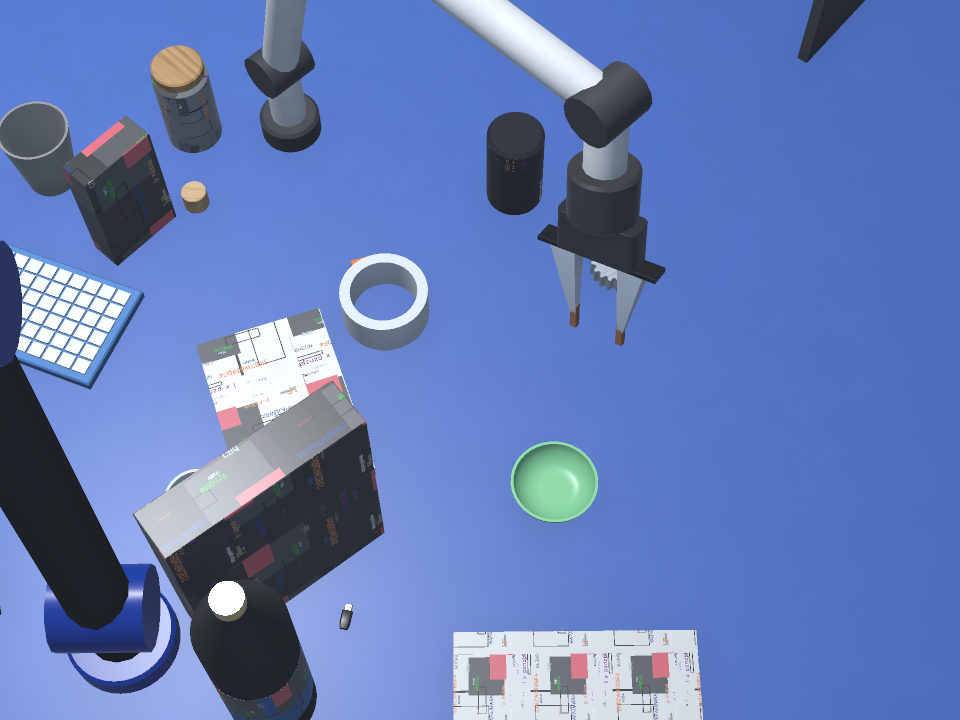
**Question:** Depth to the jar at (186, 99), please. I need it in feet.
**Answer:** 5.7 feet

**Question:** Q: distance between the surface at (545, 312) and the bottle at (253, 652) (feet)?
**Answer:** 2.0 feet

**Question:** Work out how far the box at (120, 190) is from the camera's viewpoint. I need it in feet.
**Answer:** 5.5 feet

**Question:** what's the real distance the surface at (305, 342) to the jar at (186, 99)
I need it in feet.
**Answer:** 1.0 feet

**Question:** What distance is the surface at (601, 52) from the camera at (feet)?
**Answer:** 6.3 feet

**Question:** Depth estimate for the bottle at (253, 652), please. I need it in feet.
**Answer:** 4.2 feet

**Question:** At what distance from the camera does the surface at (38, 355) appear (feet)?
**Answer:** 5.6 feet

